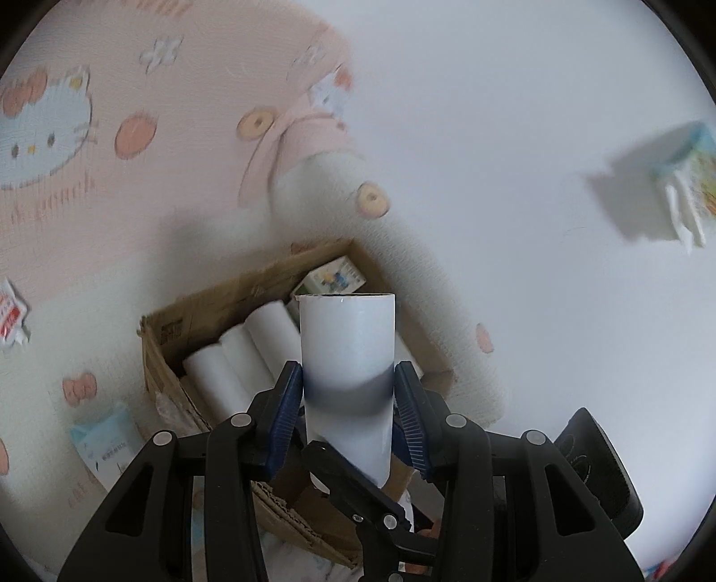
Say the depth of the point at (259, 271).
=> 244 millimetres.
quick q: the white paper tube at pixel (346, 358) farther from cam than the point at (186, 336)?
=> No.
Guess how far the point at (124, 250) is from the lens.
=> 310 millimetres.
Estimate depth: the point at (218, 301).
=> 220 millimetres.
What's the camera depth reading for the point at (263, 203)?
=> 471 millimetres.
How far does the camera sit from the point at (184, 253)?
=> 388 millimetres.
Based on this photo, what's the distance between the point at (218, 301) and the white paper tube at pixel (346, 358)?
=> 159 millimetres.
